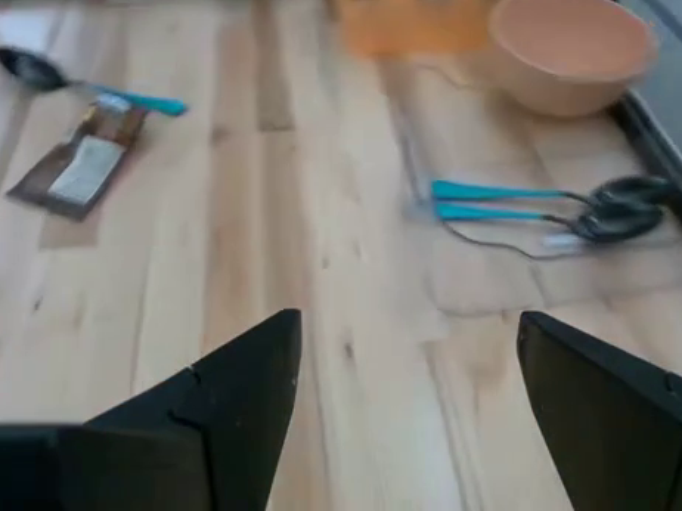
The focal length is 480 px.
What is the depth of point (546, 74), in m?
0.41
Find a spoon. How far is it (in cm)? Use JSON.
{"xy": [22, 62], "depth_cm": 48.1}
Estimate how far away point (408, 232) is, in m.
0.40
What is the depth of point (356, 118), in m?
0.48
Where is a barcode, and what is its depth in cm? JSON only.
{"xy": [76, 186], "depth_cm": 41.5}
